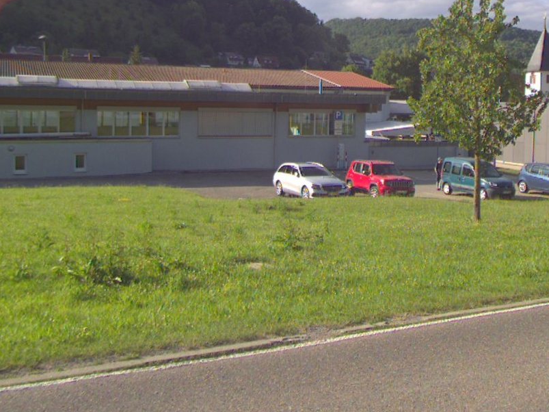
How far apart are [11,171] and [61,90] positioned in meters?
5.02

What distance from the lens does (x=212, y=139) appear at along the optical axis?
41717 millimetres

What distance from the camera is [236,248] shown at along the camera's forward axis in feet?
32.4

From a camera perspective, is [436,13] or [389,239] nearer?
[389,239]

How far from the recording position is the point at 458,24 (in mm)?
15211

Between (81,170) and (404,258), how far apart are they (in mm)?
29941

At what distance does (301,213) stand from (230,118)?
25.5 metres

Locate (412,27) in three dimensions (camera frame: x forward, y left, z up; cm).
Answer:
(1734, -365, 450)

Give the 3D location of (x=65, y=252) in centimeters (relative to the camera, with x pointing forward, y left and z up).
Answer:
(978, 298, -62)

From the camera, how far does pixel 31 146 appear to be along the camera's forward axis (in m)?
35.9

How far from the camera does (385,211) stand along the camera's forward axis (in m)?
18.4

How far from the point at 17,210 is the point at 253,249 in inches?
398

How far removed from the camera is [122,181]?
99.9 feet

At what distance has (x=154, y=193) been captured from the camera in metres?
23.9

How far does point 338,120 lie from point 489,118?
2823cm

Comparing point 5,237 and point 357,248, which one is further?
point 5,237

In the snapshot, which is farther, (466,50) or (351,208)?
(351,208)

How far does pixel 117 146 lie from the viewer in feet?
125

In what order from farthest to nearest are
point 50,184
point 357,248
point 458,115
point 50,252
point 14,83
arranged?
point 14,83 → point 50,184 → point 458,115 → point 357,248 → point 50,252

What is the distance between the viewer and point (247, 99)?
42232 millimetres

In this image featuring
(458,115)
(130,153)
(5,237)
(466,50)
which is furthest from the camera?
(130,153)

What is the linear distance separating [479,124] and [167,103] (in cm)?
2675

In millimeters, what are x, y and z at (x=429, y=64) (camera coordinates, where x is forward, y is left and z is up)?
(17240, -4047, 3532)
